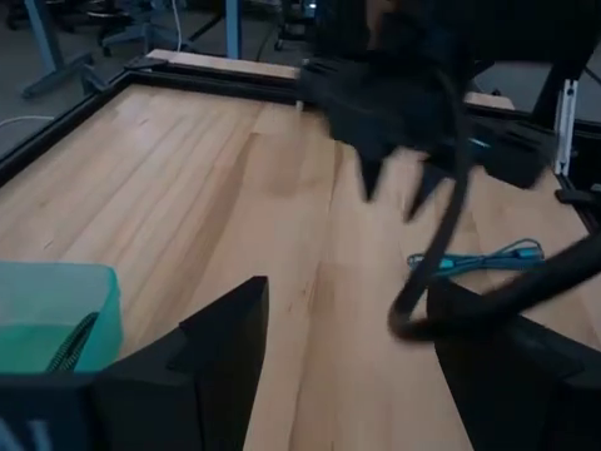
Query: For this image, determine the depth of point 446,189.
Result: 56.1 centimeters
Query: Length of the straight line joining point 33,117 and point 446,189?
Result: 255.5 centimeters
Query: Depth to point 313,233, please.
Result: 47.2 centimeters
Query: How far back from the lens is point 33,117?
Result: 235.8 centimeters
